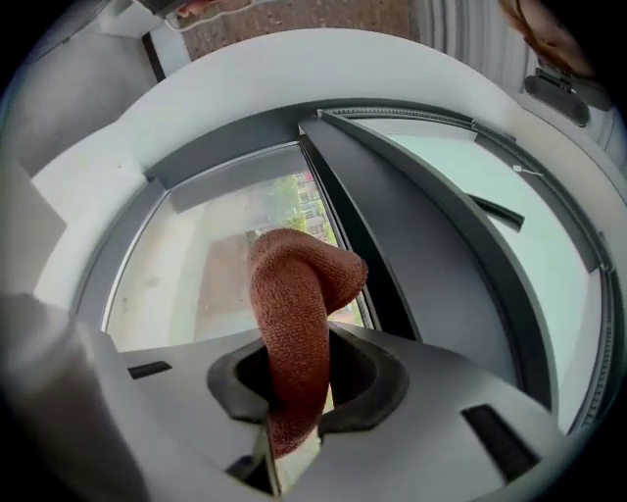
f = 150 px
Prompt: Next, the distance between the surface at (277, 114) and the surface at (336, 263).
(a) 21 centimetres
(b) 51 centimetres
(c) 33 centimetres
(d) 13 centimetres
Response: b

Prompt: Is it the surface at (234, 366) or the frame bar @ (410, 246) that's farther from the camera?
(a) the surface at (234, 366)
(b) the frame bar @ (410, 246)
Response: b

Prompt: How much distance separates the camera from the rust-brown woven cloth @ (291, 325)?
(a) 7 centimetres
(b) 5 centimetres
(c) 10 centimetres
Response: a

Prompt: Give me the range from the camera to the surface at (261, 317).
(a) 7 centimetres
(b) 3 centimetres
(c) 2 centimetres
Response: a

Prompt: I'd like the distance from the camera to the surface at (266, 253).
(a) 8 centimetres
(b) 16 centimetres
Response: a

Prompt: From this vantage point, how far off is the surface at (209, 164)?
(a) 30 centimetres
(b) 42 centimetres
Response: b

